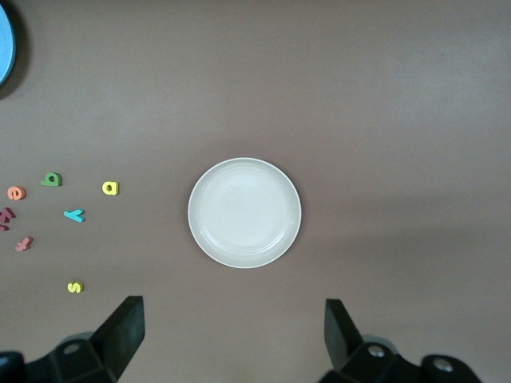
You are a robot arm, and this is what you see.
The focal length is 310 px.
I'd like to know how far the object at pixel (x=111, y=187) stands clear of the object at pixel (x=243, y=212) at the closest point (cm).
Around 13 centimeters
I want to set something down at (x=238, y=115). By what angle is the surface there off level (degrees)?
Around 0°
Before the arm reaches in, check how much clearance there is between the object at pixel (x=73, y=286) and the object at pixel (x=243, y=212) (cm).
Around 25 centimeters
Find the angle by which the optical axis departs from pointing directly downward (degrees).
Around 9°
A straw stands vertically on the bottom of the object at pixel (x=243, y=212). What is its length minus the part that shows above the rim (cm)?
Around 2 centimeters
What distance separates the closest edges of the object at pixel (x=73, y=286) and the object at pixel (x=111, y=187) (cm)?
Around 19 centimeters
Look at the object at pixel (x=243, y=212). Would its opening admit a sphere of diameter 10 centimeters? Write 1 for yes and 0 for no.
1
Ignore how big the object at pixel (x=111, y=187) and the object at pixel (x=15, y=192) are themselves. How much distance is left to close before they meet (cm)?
Around 15 centimeters
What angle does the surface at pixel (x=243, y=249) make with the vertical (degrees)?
Around 74°
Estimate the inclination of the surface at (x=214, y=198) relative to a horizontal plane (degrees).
Around 10°
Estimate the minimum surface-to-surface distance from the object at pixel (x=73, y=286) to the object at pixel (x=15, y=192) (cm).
Around 18 centimeters
